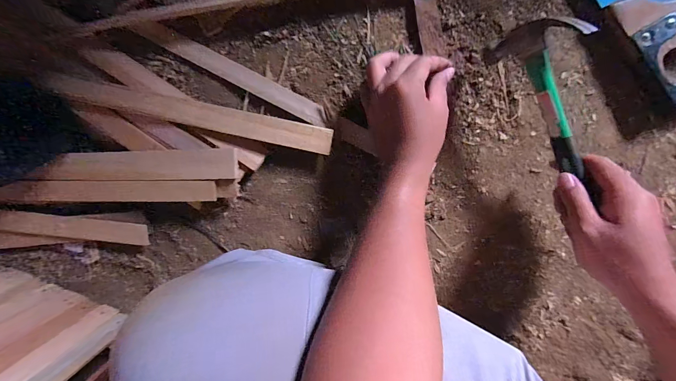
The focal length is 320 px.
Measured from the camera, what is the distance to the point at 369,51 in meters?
0.410

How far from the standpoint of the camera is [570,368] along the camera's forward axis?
42.7 centimetres

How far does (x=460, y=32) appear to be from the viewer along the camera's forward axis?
0.396 metres

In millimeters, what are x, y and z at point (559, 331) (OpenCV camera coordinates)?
(295, 188, 423)

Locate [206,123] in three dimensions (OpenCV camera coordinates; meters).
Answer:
(-0.178, -0.091, 0.430)

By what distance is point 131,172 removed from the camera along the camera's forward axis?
17.74 inches

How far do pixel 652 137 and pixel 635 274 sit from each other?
0.662 ft

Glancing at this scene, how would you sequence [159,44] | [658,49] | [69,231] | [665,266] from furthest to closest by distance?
[69,231] → [159,44] → [658,49] → [665,266]

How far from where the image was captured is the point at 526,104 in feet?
1.281

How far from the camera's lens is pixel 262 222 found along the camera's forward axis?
0.449 m

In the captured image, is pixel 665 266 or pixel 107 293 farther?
pixel 107 293

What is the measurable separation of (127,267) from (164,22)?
35.9 cm

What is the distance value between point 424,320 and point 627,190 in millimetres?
230

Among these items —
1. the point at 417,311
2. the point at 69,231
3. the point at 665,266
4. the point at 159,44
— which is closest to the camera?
the point at 417,311

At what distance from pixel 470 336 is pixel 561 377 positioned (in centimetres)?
22.7

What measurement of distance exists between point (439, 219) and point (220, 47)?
0.371 meters

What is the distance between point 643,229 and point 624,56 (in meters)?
0.211

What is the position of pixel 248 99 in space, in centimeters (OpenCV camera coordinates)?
(-12.1, -12.2, 42.8)

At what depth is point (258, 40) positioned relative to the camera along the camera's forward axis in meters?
0.421

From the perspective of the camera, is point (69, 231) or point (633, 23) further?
point (69, 231)

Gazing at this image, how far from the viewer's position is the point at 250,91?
1.401 feet

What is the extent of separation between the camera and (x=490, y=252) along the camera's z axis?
0.424 meters

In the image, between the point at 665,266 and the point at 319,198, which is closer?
the point at 665,266
